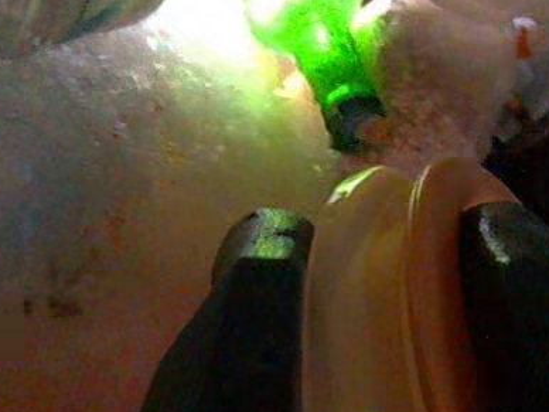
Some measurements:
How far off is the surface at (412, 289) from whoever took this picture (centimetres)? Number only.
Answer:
7.5
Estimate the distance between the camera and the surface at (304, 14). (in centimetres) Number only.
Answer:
31.5
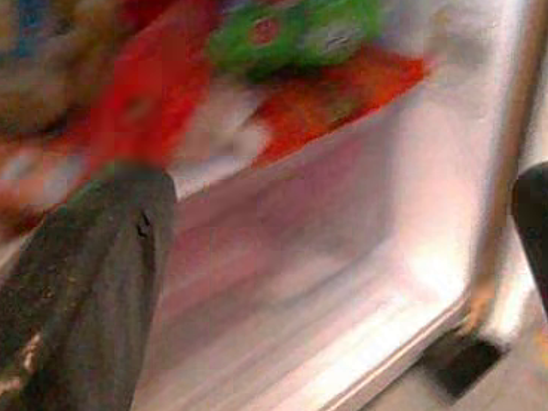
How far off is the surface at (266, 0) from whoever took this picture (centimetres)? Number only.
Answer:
43.9
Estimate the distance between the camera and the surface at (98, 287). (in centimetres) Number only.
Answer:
6.8
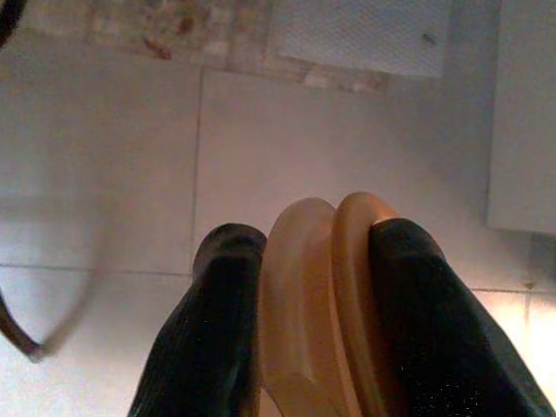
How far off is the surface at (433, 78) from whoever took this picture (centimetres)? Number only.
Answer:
67.4
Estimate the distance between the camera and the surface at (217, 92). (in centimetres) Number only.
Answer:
64.3
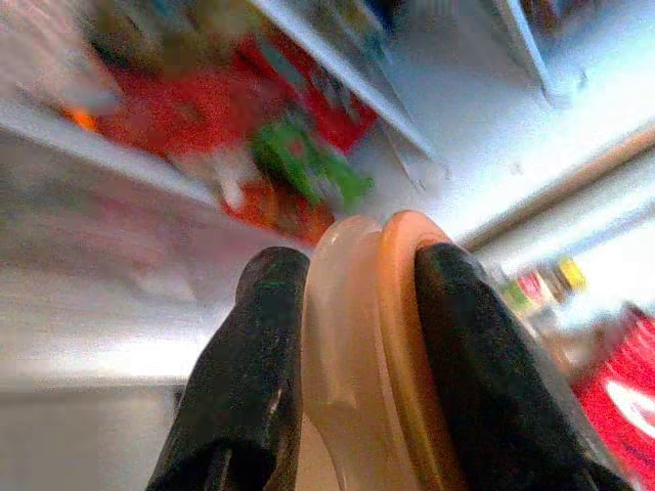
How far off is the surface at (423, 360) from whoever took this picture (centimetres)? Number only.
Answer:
7.0
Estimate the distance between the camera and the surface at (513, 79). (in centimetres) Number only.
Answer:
49.4
